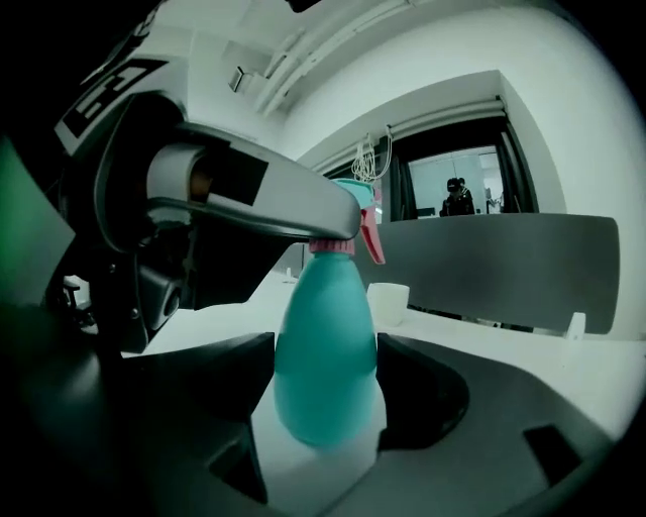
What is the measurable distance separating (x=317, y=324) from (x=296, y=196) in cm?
6.6

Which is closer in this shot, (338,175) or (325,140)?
(325,140)

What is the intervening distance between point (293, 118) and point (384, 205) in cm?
171.9

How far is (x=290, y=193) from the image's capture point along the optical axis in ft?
0.227

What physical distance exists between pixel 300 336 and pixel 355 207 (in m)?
0.086

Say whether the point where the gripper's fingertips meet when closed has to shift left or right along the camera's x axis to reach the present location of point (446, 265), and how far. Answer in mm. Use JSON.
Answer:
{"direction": "right", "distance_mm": 302}

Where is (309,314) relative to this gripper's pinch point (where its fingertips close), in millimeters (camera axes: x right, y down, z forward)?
(-2, -21, -20)

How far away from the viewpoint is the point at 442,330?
24.8cm

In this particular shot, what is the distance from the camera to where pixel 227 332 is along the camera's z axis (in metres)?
0.215

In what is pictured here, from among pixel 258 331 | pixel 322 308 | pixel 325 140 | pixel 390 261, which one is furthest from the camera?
pixel 325 140

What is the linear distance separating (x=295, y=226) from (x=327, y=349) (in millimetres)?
59

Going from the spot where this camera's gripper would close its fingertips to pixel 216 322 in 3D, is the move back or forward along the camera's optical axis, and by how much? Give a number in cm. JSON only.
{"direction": "forward", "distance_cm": 13.5}

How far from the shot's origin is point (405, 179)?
3.021 feet

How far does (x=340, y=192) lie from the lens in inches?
3.51

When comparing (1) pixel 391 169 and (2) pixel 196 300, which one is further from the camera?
(1) pixel 391 169

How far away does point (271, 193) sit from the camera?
6.3cm

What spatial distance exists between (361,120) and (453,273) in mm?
1018

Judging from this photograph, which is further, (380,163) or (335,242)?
(380,163)

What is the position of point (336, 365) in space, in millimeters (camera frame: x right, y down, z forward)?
(5, 42, 53)

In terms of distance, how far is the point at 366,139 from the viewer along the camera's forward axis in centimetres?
87.3

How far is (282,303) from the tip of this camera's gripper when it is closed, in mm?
333

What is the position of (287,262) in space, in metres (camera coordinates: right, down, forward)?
(-0.252, 0.018, 1.012)

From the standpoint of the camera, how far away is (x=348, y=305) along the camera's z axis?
98 mm

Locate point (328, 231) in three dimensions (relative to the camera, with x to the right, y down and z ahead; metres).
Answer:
(0.002, -0.016, 0.089)

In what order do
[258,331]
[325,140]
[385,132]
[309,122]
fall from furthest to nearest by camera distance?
[309,122]
[325,140]
[385,132]
[258,331]

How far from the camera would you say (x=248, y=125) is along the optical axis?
144.7cm

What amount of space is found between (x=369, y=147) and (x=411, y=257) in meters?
0.909
